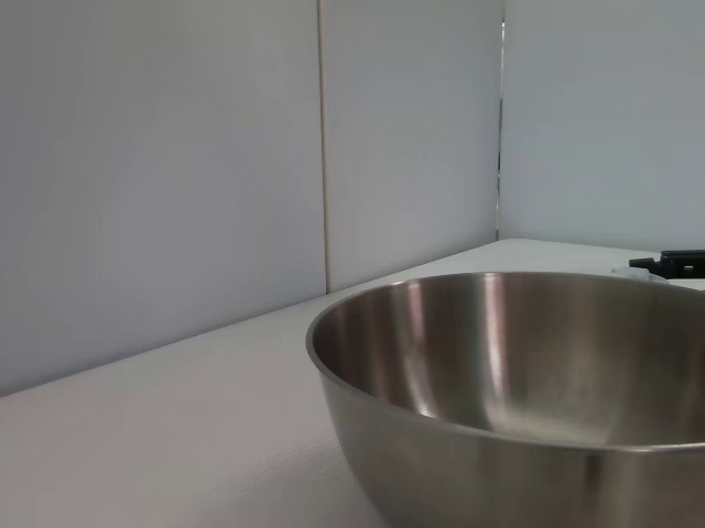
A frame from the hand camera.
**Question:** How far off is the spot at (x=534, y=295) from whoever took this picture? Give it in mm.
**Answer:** Close to 402 mm.

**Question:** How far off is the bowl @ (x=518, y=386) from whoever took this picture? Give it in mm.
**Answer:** Close to 399 mm.

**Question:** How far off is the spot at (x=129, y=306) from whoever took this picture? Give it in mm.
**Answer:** Close to 546 mm.

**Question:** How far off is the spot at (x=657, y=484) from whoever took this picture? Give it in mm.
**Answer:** Close to 200 mm.

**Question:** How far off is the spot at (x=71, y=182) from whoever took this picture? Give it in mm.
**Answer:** Close to 495 mm.

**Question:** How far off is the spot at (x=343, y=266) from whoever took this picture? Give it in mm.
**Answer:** Close to 738 mm.

